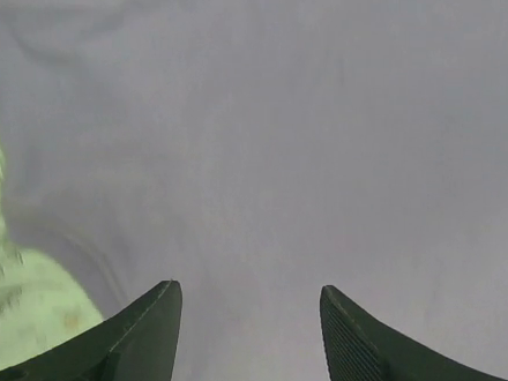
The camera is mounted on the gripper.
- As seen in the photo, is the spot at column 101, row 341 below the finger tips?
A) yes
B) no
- A
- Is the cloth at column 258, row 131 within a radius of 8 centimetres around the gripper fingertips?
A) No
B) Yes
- A
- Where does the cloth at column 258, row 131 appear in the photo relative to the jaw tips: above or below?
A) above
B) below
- A
